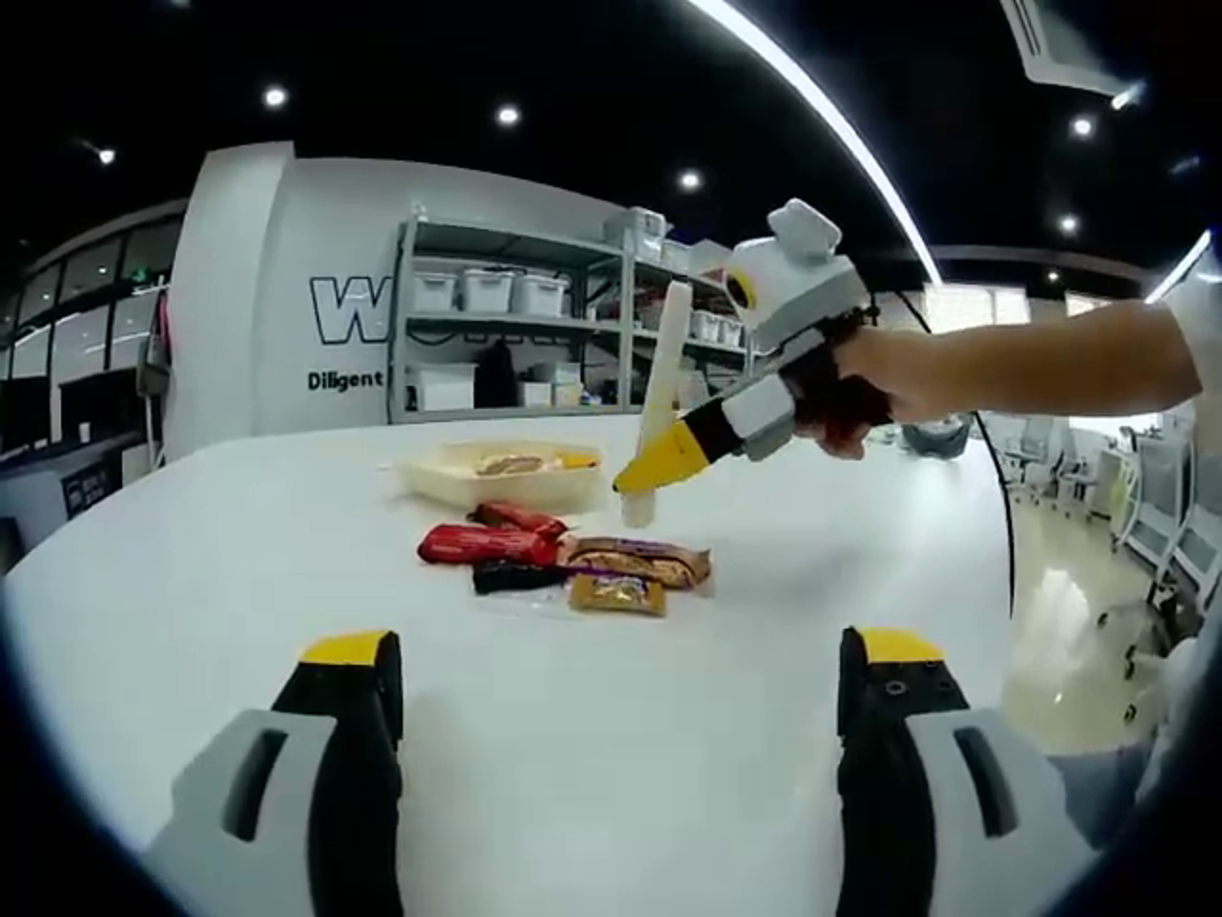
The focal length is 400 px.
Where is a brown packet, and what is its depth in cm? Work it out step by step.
Position in the image: (659, 562)
Endpoints: (559, 546), (710, 573)
Apparent size = √((710 − 559)² + (573 − 546)²) = 153 px
Physical size ≈ 8.8 cm
Depth = focal length × physical size / apparent size = 400 × 8.8 / 153 = 23.0 cm
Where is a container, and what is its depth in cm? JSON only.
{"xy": [485, 287], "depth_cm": 209.7}
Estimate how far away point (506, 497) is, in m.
0.308
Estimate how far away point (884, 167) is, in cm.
189.3
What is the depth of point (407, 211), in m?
2.154
